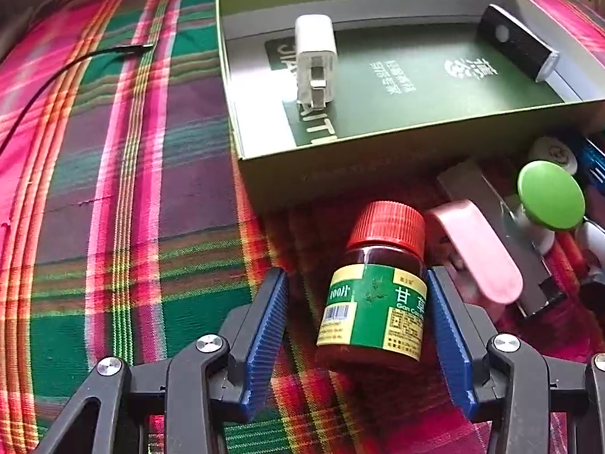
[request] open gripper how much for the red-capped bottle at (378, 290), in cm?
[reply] Approximately 3.0 cm
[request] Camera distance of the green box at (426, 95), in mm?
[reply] Approximately 196 mm
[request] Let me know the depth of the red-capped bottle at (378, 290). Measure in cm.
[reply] Approximately 9.8 cm
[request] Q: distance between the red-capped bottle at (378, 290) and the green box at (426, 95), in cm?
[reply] Approximately 13.3 cm
